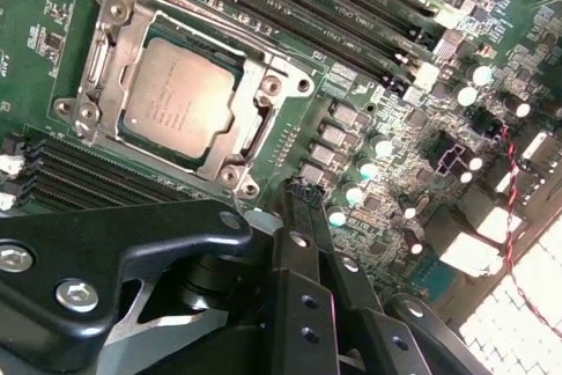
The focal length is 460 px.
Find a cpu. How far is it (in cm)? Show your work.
Location: (179, 100)
Endpoints: (133, 80), (230, 122)
Span in the image = √((230 - 133)² + (122 - 80)²) = 106 px
Actual span ≈ 4.5 cm
Distance from the camera = focal length · actual span / span in the image = 460 · 4.5 / 106 = 19.5 cm
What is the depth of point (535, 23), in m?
0.19
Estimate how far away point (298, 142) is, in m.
0.21
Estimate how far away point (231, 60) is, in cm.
19.4
